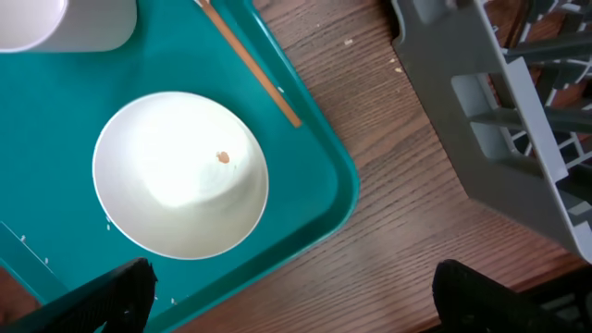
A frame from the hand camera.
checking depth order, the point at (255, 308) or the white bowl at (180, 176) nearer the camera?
white bowl at (180, 176)
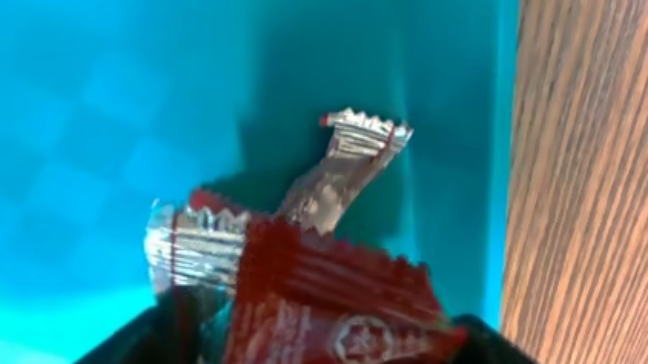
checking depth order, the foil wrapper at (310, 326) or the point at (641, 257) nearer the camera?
foil wrapper at (310, 326)
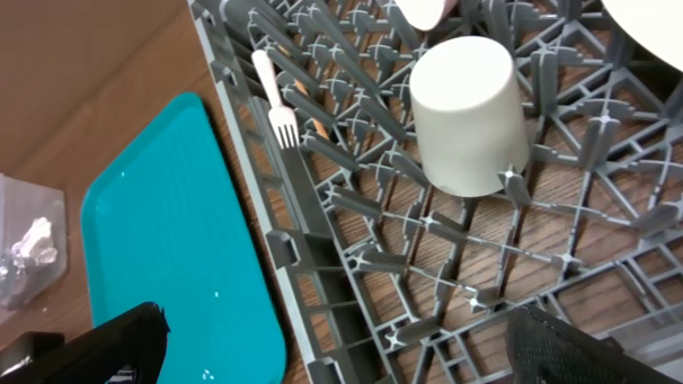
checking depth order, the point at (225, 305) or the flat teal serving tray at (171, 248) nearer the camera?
point at (225, 305)
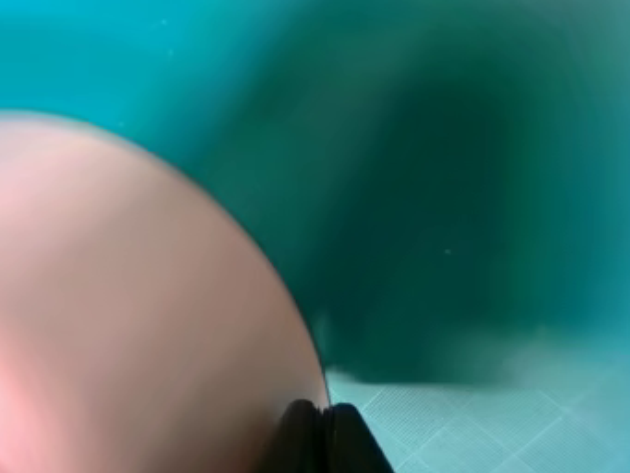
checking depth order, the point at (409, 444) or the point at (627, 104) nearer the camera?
point at (627, 104)
